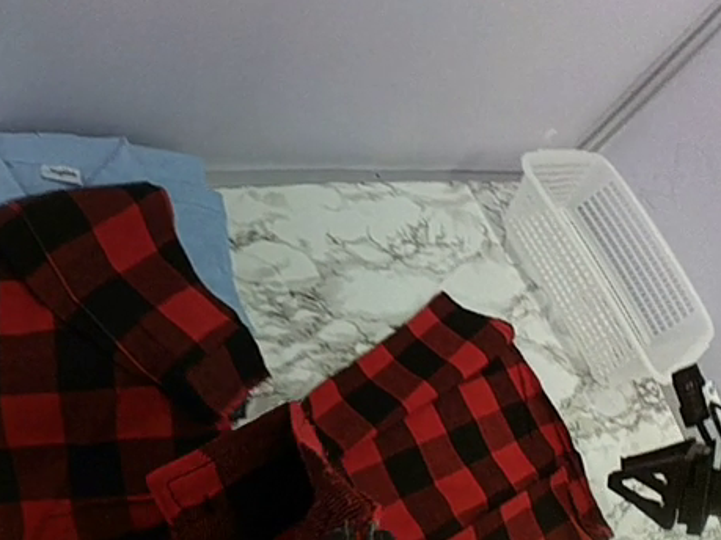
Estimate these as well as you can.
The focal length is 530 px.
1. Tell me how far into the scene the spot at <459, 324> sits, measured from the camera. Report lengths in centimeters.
I'd estimate 57.1cm.
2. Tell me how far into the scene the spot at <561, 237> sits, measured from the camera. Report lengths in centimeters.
I'd estimate 62.8cm.
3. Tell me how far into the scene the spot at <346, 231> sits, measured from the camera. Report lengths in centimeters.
I'd estimate 59.2cm.
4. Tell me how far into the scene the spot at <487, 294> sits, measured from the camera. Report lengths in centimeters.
I'd estimate 64.2cm.
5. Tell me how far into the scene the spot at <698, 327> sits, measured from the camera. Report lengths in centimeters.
I'd estimate 69.2cm.
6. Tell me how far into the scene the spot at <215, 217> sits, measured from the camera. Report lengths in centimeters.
I'd estimate 42.9cm.
